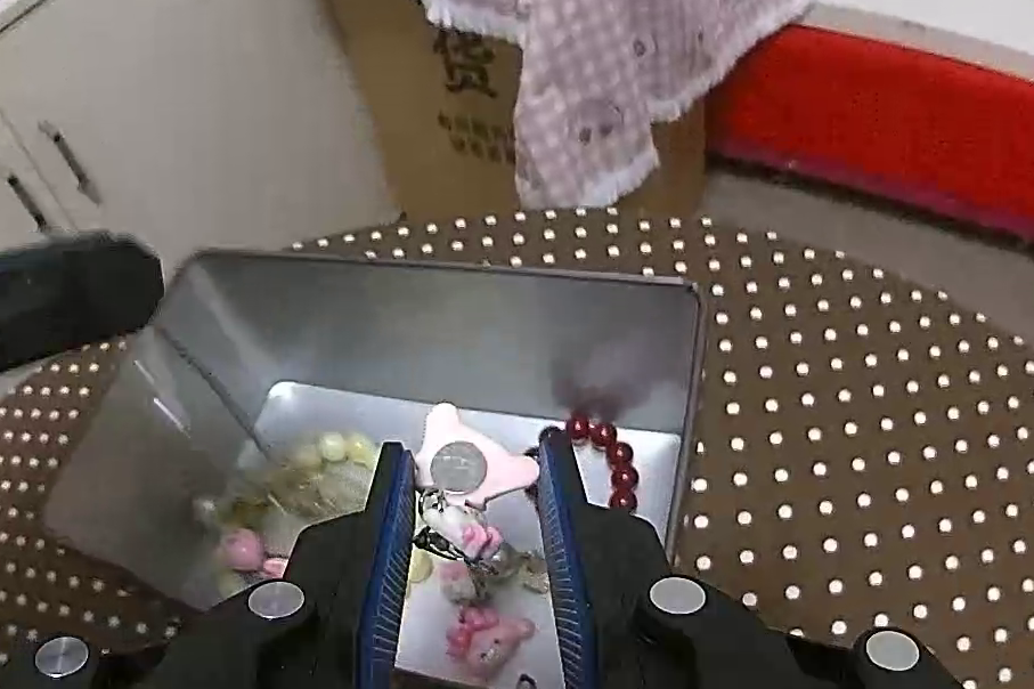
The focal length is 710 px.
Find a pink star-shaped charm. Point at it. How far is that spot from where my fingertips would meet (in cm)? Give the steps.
Where the fingertips would meet: pixel (474, 495), depth ~ 12.9 cm
Pink star-shaped charm: pixel (472, 468), depth ~ 12.5 cm
Forward = object depth - fingertip depth = 12.5 - 12.9 = -0.4 cm
Right of the fingertips ~ 0.0 cm
Down from the fingertips ~ -0.6 cm
Total distance = sqrt(forward**2 + right**2 + down**2) = sqrt((-0.4)**2 + 0.0**2 + (-0.6)**2) = 0.7 cm
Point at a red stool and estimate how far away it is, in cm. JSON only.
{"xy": [916, 128], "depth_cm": 97.4}
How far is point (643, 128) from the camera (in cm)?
77.9
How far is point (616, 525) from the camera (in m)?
0.096
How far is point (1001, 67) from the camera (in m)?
0.838
